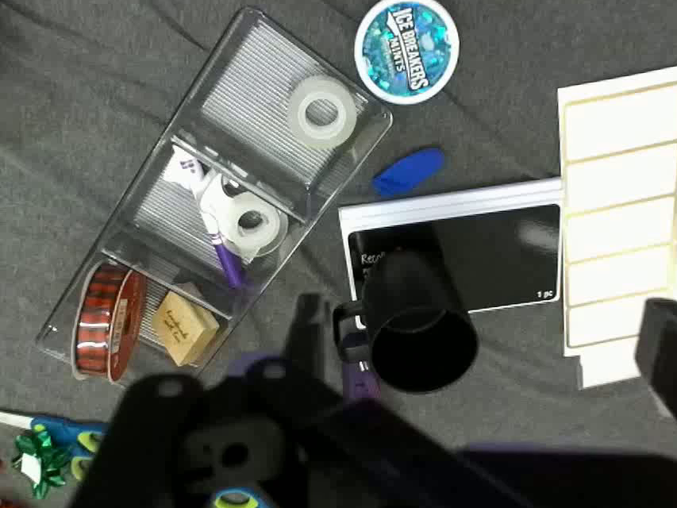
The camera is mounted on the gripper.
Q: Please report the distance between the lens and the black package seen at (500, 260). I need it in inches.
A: 20.7 inches
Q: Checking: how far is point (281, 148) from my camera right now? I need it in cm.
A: 47.9 centimeters
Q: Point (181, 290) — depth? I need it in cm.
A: 51.9 centimeters
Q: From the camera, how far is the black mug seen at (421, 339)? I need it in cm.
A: 49.7 centimeters
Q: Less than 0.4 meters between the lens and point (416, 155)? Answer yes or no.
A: no
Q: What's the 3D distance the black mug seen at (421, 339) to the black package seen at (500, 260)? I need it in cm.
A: 10.7 centimeters
